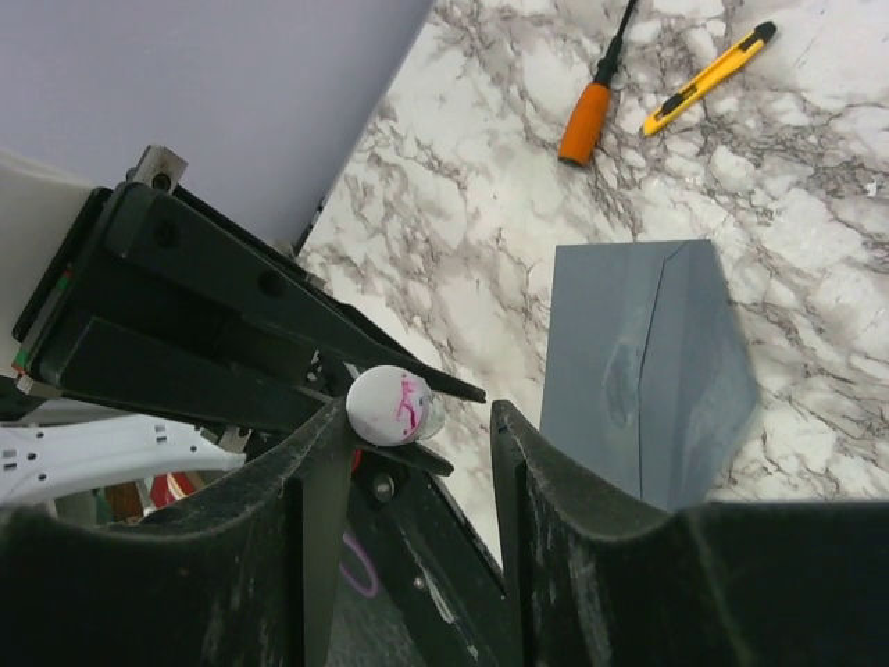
Moving forward 0.22 m along where it's aimed, does the hand stay short of the orange handle? Answer: Yep.
In this picture, the orange handle is left of the gripper or right? Answer: Right, I think.
